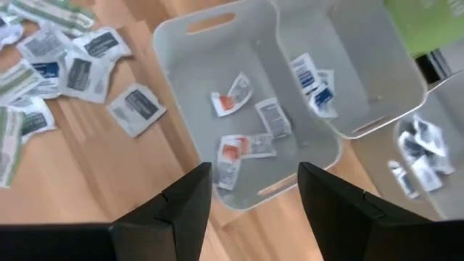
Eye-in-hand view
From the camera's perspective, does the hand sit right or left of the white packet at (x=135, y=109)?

Right.

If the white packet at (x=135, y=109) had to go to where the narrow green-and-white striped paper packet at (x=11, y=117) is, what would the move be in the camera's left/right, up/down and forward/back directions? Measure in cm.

Left 11.4 cm, then down 1.1 cm, then back 3.8 cm.

